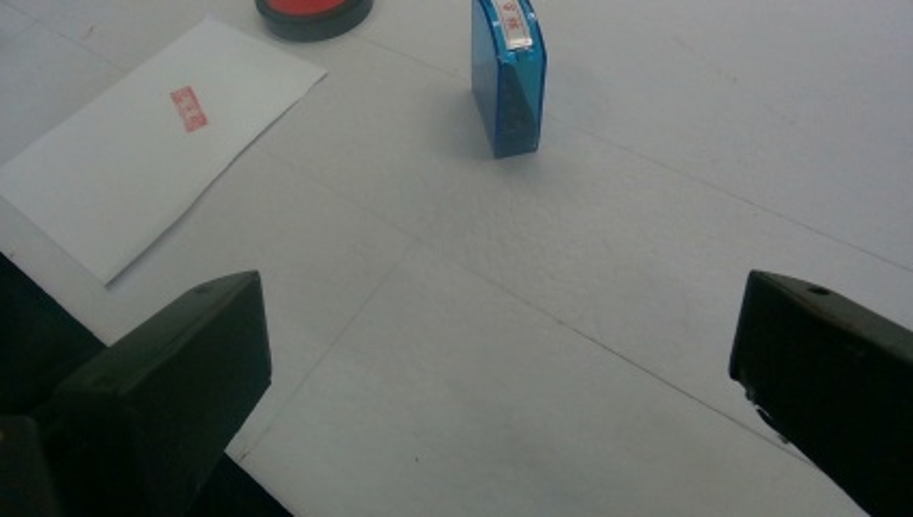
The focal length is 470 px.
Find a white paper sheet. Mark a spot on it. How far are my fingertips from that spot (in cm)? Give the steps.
Where the fingertips would meet: pixel (492, 285), depth ~ 11.2 cm
White paper sheet: pixel (115, 173), depth ~ 23.3 cm
Ahead = object depth - fingertip depth = 23.3 - 11.2 = 12.1 cm
Right of the fingertips ~ -18.0 cm
Down from the fingertips ~ -4.9 cm
Straight-line distance = sqrt(ahead**2 + right**2 + down**2) = sqrt(12.1**2 + (-18.0)**2 + (-4.9)**2) = 22.2 cm
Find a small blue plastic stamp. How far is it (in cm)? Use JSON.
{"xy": [509, 46], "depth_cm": 17.6}
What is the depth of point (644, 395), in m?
0.166
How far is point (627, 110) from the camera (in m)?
0.230
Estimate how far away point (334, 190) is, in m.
0.219
